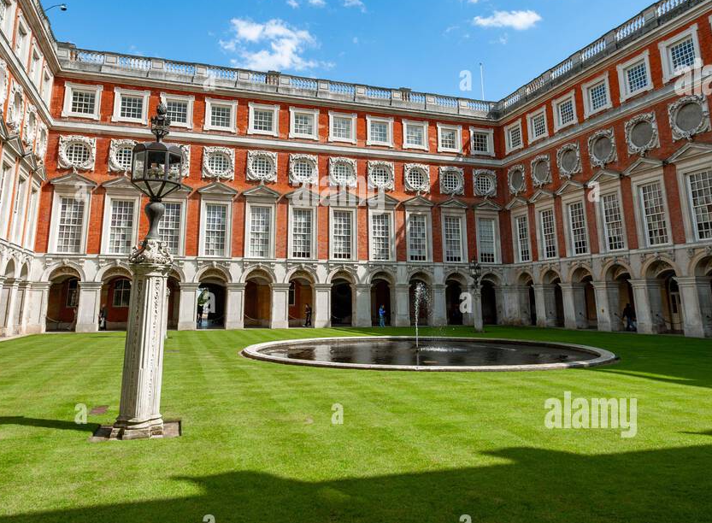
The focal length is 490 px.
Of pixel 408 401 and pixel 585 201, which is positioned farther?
pixel 585 201

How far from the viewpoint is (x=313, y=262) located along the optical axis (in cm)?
3304

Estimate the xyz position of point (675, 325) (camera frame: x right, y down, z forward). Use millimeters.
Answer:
(20278, 3934, 31990)

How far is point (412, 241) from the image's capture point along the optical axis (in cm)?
3549

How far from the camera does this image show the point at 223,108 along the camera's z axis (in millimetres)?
32276

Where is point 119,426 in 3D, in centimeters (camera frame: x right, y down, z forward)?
(-333, 229, 683)

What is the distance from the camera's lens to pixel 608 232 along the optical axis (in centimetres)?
2926

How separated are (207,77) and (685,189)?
29.0 metres

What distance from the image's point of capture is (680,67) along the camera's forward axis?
25.3 metres

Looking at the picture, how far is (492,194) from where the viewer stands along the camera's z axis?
124ft

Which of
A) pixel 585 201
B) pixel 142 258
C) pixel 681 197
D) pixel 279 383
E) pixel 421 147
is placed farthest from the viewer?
pixel 421 147

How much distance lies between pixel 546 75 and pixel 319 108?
652 inches

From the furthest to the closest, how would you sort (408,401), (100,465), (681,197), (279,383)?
(681,197) > (279,383) > (408,401) > (100,465)

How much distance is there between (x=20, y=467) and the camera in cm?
545

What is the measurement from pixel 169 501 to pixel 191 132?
1182 inches

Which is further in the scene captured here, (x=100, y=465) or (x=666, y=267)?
(x=666, y=267)

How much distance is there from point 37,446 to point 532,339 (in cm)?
2028

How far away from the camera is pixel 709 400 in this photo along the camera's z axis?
9.59 meters

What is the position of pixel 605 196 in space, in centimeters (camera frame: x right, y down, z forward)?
(1483, -400, 2935)

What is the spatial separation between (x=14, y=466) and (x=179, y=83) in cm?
3050

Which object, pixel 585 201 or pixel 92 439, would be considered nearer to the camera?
pixel 92 439

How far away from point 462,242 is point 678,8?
18.6 m

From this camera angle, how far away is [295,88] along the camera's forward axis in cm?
3387
